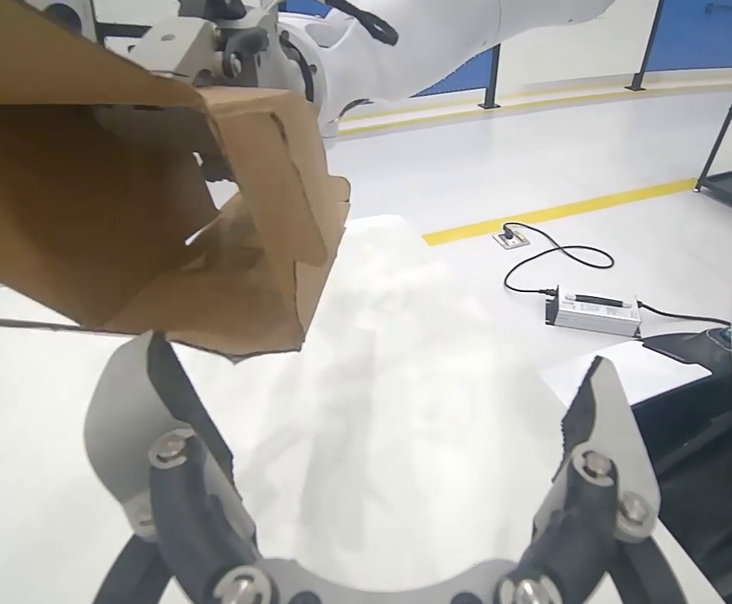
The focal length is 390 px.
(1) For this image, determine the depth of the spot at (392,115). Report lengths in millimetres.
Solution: 3072
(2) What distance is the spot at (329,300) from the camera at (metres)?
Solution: 0.446
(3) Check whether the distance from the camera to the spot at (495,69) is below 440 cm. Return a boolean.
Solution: true
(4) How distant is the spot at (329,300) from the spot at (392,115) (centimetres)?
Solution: 300.1
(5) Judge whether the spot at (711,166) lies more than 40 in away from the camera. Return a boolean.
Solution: true
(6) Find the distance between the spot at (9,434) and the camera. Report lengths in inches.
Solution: 12.8
